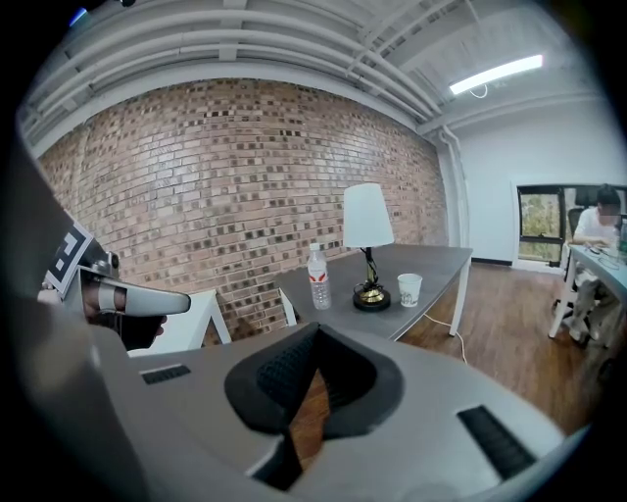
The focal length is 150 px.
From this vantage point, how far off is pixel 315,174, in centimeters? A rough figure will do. 105 centimeters
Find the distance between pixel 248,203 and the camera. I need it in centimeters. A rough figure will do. 86 centimeters
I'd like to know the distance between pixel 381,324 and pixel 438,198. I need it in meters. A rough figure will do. 2.78 meters
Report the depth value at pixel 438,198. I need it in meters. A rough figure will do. 2.05 meters
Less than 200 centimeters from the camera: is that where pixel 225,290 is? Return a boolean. true
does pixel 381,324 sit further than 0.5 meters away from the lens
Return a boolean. false
